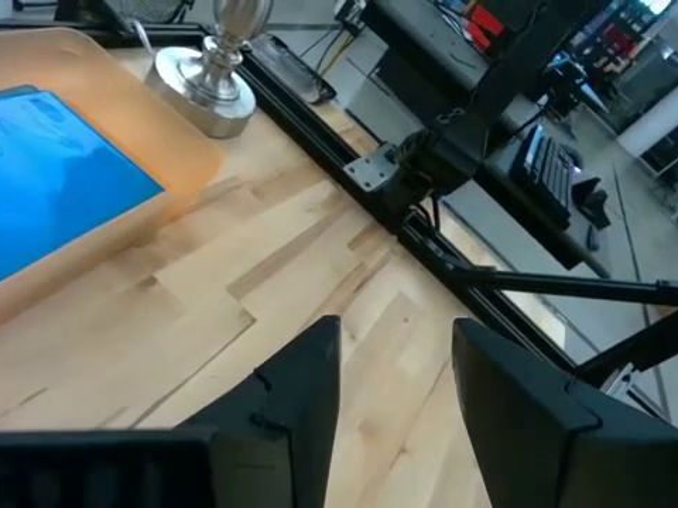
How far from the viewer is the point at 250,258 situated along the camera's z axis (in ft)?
1.51

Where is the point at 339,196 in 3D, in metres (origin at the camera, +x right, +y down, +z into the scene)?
(0.001, -0.077, 0.623)

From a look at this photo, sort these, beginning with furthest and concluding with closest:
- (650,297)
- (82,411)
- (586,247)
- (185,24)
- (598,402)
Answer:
(586,247) → (185,24) → (650,297) → (82,411) → (598,402)

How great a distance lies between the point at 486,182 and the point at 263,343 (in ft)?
2.14

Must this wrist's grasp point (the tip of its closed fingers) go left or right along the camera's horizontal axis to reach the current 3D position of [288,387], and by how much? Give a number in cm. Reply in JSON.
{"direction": "left", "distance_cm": 2.2}

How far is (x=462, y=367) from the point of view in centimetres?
9.6

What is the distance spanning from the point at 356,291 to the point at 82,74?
0.35 meters

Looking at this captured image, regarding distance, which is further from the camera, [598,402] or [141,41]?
[141,41]

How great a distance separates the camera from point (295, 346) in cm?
8.7

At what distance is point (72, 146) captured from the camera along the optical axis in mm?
377

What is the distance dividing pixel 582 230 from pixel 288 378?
3.296 feet

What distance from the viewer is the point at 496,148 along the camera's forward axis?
0.92 m

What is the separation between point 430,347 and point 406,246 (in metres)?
0.16

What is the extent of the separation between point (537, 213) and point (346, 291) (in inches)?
21.39

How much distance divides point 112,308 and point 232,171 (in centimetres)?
23.1

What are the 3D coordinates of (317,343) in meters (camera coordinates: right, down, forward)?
(-0.004, 0.017, 0.089)

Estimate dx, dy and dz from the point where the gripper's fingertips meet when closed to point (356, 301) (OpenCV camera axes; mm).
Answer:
(5, 32, 398)

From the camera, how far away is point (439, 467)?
1.392 ft

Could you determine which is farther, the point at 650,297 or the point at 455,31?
the point at 455,31

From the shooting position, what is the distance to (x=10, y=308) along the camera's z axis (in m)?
0.29

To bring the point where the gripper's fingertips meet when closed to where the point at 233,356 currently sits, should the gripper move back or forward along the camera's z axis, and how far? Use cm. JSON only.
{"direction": "forward", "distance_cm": 27.1}

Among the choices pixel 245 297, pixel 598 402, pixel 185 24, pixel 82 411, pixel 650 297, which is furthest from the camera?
pixel 185 24

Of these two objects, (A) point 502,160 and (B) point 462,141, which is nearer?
(B) point 462,141

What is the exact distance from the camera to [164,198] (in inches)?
14.41

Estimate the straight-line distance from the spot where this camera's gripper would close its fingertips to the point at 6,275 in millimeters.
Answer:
275

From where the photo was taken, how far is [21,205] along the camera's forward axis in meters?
0.32

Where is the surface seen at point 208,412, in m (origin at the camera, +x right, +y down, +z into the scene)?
(-0.018, 0.022, 0.063)
